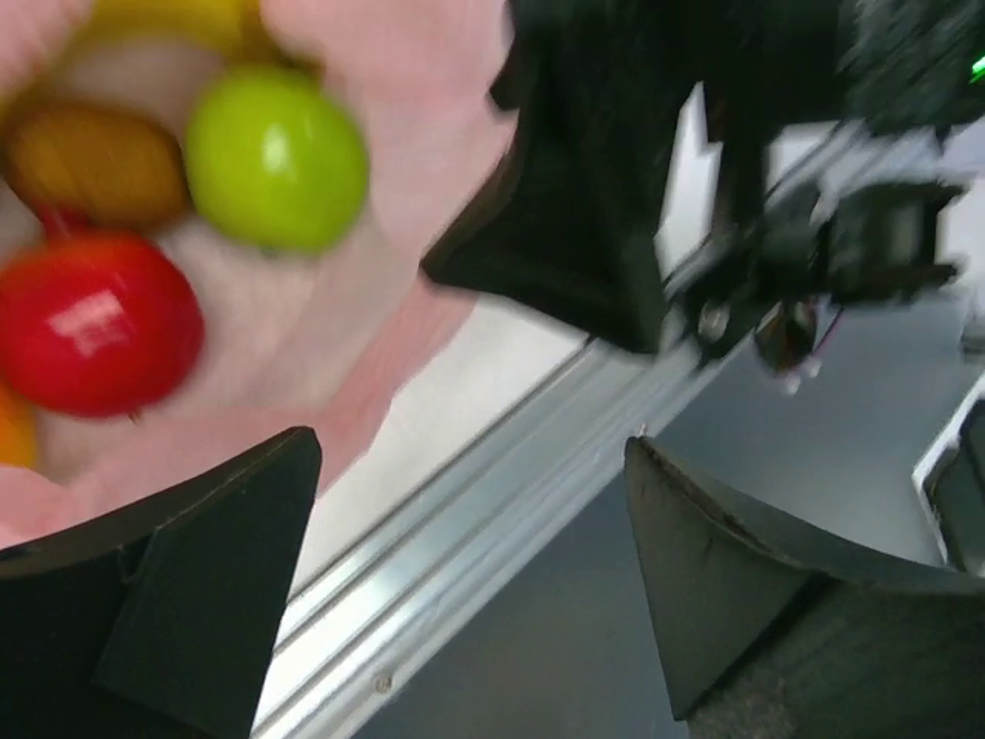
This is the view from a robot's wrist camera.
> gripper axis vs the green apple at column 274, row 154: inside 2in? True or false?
false
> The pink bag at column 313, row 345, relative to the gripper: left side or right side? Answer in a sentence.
With the gripper as reference, the pink bag at column 313, row 345 sits to the left.
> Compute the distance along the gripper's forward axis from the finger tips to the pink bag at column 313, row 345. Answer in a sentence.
The fingertips would draw level with the pink bag at column 313, row 345 after a forward move of 5.5in.
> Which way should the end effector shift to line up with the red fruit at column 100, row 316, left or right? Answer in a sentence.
Measured against the claw, the red fruit at column 100, row 316 lies left.
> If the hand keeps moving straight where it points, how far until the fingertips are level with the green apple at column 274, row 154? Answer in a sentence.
Only counting the approach direction, the green apple at column 274, row 154 is forward of the fingertip plane by 5.6in.
